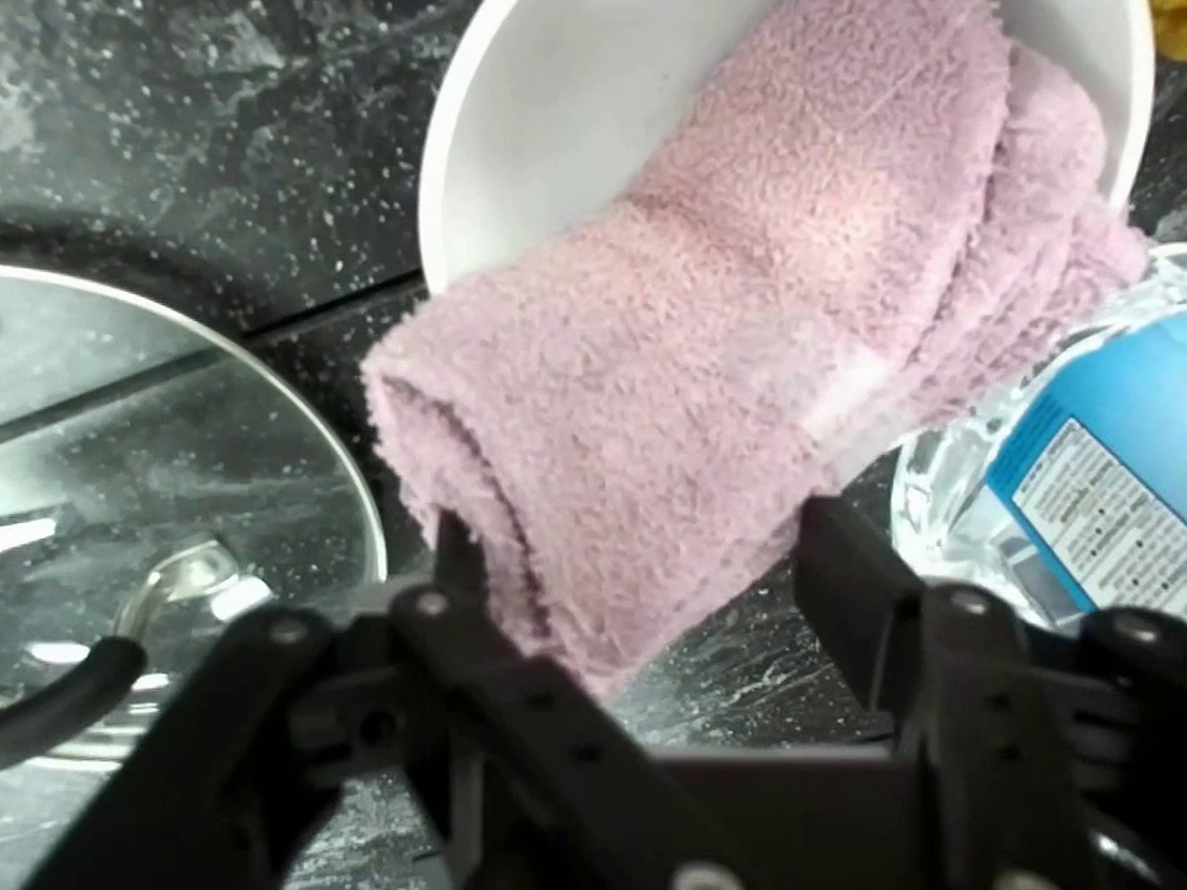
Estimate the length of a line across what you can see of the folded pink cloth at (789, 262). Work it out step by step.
True span: about 13.1 cm
Edge pixels: (428, 542), (1057, 56)
Span in the image = sqrt((1057 - 428)^2 + (542 - 56)^2) = 795 px
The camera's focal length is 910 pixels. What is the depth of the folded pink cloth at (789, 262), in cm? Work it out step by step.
Distance from the camera = focal length * true span / span in the image = 910 * 13.1 / 795 = 15.0 cm
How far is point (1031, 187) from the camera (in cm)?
15.3
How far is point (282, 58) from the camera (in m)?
0.181
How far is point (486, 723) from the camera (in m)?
0.093
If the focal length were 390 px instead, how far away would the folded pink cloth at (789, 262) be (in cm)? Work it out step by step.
Distance from the camera = focal length * true span / span in the image = 390 * 13.1 / 795 = 6.4 cm
